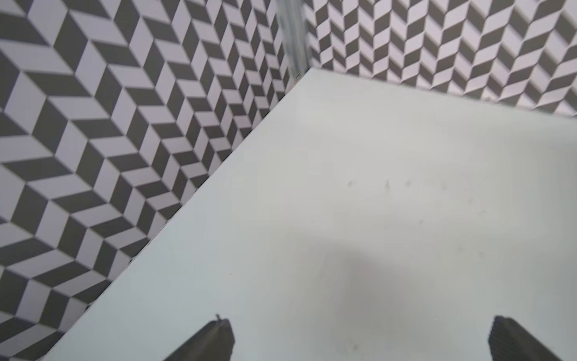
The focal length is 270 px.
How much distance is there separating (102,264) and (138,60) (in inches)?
7.74

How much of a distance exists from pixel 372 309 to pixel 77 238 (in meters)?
0.28

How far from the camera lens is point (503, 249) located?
20.9 centimetres

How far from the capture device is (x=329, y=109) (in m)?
0.40

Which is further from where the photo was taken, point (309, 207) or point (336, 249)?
point (309, 207)

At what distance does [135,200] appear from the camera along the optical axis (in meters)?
0.33

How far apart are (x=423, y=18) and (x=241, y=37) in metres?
0.25

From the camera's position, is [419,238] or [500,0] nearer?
[419,238]

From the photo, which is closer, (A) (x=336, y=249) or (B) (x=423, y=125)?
(A) (x=336, y=249)

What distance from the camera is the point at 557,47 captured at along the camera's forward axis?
0.851 feet

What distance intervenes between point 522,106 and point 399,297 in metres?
0.33

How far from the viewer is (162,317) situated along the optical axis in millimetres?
258

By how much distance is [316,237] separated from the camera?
264 millimetres

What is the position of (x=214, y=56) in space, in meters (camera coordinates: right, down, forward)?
(-0.089, -0.148, 0.362)

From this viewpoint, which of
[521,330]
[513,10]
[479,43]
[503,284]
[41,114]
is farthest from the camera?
[479,43]

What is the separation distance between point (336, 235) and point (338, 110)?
205 mm

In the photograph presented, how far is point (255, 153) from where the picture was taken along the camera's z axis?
0.36m

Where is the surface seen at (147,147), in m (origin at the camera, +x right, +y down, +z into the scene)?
(-0.147, -0.033, 0.324)

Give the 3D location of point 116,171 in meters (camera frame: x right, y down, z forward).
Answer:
(-0.166, -0.008, 0.304)

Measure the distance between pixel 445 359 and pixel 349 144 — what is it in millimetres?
237

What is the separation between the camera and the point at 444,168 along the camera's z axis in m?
0.28

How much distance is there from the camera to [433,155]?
29.8cm

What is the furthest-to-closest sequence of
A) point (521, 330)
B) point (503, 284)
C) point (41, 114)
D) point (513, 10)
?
point (513, 10) → point (41, 114) → point (503, 284) → point (521, 330)
